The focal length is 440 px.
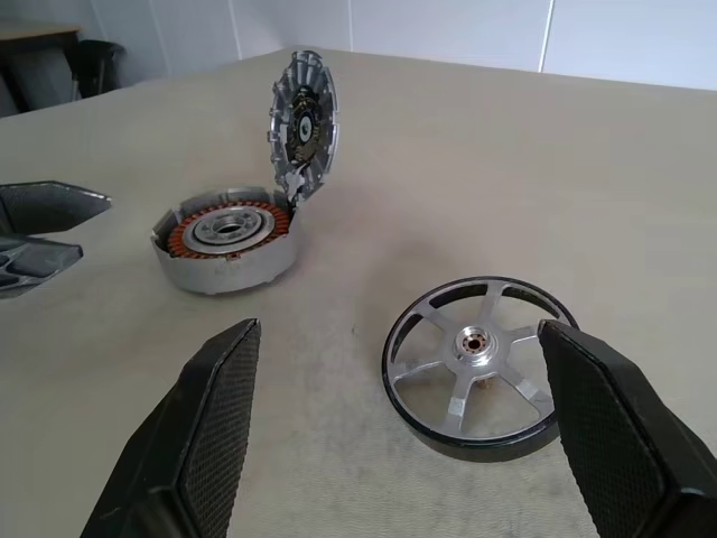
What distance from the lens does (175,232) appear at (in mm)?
275

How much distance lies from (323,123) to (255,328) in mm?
187

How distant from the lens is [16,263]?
196 millimetres

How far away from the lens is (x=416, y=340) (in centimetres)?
21.5

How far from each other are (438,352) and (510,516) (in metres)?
0.066

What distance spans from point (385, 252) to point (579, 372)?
0.206m

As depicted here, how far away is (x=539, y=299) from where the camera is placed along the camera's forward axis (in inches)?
7.62

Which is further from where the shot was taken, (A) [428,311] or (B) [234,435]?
(A) [428,311]

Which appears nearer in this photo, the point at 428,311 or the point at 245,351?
the point at 245,351

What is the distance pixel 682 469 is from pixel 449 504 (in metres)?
0.102

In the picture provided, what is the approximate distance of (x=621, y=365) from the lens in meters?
0.078

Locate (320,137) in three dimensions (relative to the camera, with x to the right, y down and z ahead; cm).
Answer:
(-2.0, -7.7, 26.1)

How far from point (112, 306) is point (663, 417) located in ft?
0.881

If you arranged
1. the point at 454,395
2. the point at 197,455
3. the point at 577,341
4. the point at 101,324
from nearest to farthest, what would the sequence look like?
the point at 197,455 < the point at 577,341 < the point at 454,395 < the point at 101,324

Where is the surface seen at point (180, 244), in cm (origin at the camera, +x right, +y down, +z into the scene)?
(-10.3, -1.3, 26.2)

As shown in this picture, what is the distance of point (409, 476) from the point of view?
156 millimetres

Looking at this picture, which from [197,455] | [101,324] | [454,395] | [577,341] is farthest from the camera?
[101,324]

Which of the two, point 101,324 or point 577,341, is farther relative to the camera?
point 101,324

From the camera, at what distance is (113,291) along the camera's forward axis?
10.64 inches

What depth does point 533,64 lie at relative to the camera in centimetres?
66.9

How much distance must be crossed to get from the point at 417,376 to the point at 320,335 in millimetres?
55

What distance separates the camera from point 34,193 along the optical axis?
219 mm

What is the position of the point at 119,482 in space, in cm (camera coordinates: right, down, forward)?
(-3.3, 3.0, 6.1)
